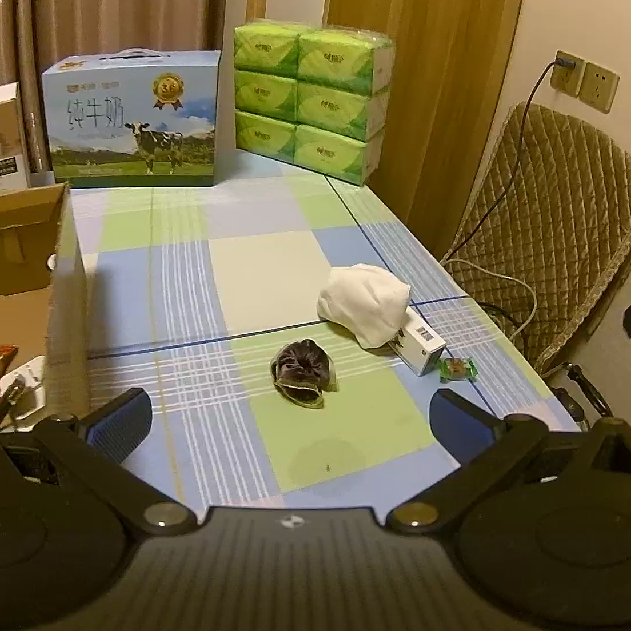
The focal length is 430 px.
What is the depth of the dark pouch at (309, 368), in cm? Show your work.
Actual span ≈ 5.5 cm
Edges: (283, 397), (325, 352)
Span in pixels = √((325 − 283)² + (397 − 352)²) = 62 px
Depth = focal length × actual span / span in pixels = 430 × 5.5 / 62 = 38.1 cm
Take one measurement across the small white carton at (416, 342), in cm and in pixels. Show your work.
Actual span ≈ 4.3 cm
Edges: (401, 358), (431, 328)
Span in pixels = √((431 − 401)² + (358 − 328)²) = 42 px
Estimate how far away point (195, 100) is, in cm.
56.8
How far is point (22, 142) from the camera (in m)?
0.511
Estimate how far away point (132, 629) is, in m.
0.036
